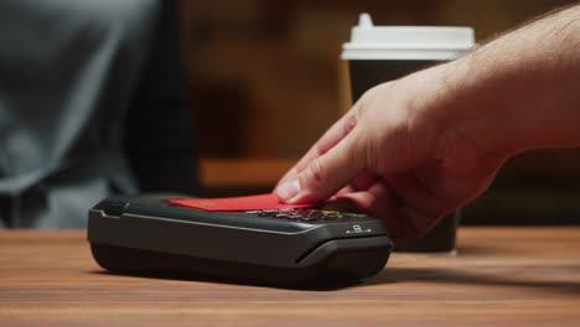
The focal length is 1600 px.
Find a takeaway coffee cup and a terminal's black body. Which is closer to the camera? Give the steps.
Takeaway coffee cup: at (397, 63), depth ≈ 102.4 cm
Terminal's black body: at (234, 242), depth ≈ 86.4 cm
Comparison: 86.4 < 102.4
Closer: terminal's black body
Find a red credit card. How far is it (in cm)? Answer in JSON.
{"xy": [237, 203], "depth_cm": 92.2}
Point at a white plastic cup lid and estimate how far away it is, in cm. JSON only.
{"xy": [407, 41], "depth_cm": 102.9}
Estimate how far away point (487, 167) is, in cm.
98.3
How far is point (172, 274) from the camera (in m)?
0.91
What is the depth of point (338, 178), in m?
0.96
